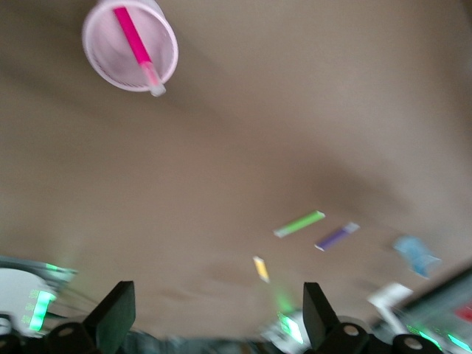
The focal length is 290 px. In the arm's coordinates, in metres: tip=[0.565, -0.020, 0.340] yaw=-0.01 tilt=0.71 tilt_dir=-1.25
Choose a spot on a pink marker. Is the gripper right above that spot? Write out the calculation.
Pink marker: pixel (156, 86)
Spot straight below the gripper: (165, 68)
Offset right in the image ≈ -0.015 m
Offset up in the image ≈ 0.018 m (as if seen from straight overhead; perspective puts the point's pixel below the landing spot)
Image right, in the arm's axes = (cos(yaw), sin(yaw)) = (cos(-0.01), sin(-0.01)) = (1.000, -0.010)
Image up, in the arm's axes = (-sin(yaw), cos(yaw)) = (0.010, 1.000)
Move = offset right × image right + offset up × image up = -0.015 × (1.000, -0.010) + 0.018 × (0.010, 1.000) = (-0.015, 0.018) m
New position = tip + move = (0.565, -0.020) + (-0.015, 0.018) = (0.550, -0.002) m
Length of the move = √((-0.015)² + 0.018²) = 0.023 m
Lined up (within 0.02 m)? 0.023 ≥ 0.02, so no
